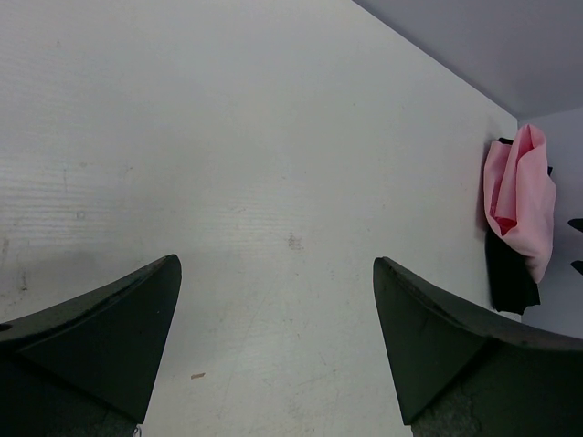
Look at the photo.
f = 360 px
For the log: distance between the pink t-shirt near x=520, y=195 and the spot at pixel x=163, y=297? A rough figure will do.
58 cm
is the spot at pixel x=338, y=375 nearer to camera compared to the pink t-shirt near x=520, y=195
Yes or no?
yes
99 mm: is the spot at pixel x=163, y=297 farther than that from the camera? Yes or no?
yes
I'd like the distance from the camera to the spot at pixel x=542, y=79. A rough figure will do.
58 cm
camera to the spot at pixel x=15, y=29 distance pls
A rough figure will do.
19 cm
